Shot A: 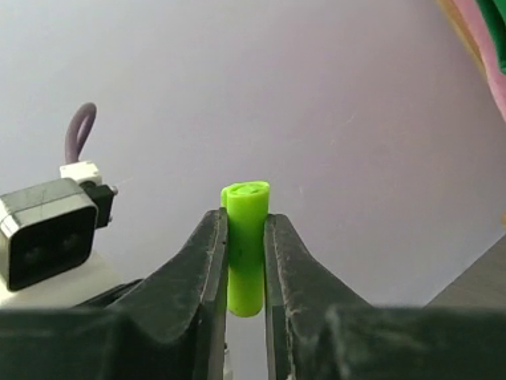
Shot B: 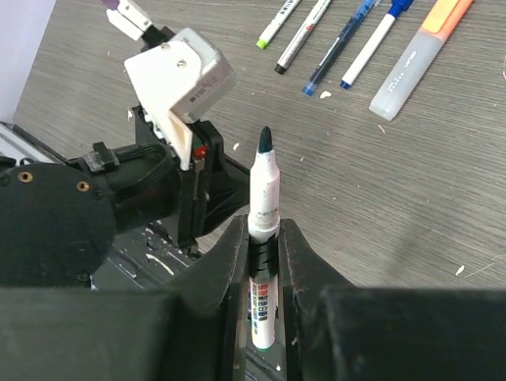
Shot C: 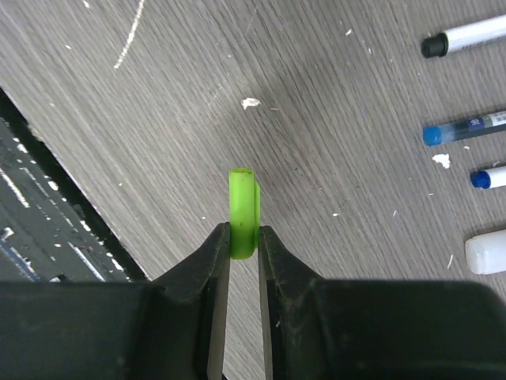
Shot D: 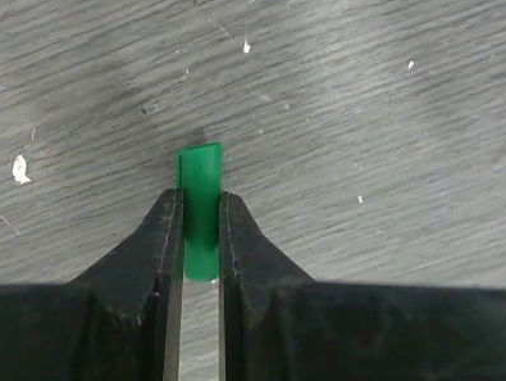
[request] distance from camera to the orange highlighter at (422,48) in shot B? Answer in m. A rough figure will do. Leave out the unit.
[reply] 0.29
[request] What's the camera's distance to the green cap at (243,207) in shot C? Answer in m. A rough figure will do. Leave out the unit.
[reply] 0.14
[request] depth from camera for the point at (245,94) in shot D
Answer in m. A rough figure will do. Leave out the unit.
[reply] 0.15
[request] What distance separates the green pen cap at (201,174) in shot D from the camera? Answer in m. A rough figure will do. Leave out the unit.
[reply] 0.14
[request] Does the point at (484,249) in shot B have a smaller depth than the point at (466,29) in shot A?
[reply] yes
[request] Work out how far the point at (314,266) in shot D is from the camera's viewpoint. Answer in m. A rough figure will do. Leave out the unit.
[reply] 0.17
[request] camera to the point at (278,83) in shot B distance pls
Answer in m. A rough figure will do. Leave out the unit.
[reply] 0.38
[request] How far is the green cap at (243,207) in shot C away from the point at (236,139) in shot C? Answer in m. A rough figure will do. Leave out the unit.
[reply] 0.05
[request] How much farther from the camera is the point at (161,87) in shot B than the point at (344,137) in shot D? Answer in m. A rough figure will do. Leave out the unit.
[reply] 0.05
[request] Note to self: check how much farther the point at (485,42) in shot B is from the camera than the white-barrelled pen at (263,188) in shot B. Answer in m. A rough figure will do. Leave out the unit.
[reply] 0.17
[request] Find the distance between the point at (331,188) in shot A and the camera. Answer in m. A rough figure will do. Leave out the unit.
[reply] 0.84
